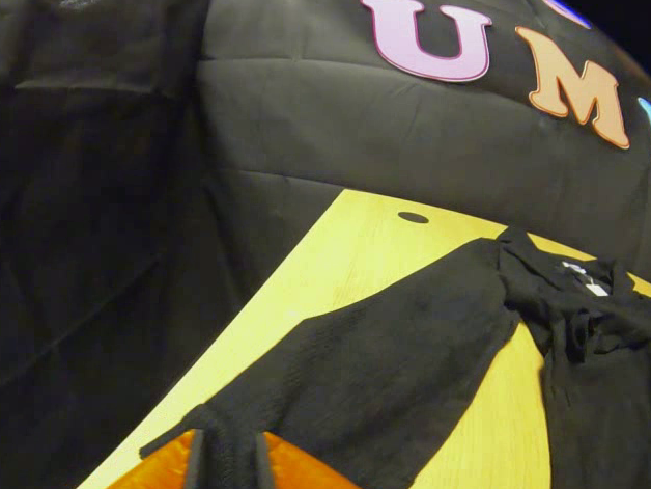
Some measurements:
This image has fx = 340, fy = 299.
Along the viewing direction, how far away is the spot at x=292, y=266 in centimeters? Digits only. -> 32.2
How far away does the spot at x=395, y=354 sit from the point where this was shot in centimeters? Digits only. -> 20.1
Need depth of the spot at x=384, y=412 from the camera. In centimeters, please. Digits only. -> 15.6
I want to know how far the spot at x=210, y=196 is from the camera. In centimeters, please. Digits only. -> 82.5
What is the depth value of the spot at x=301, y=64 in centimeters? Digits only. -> 66.4
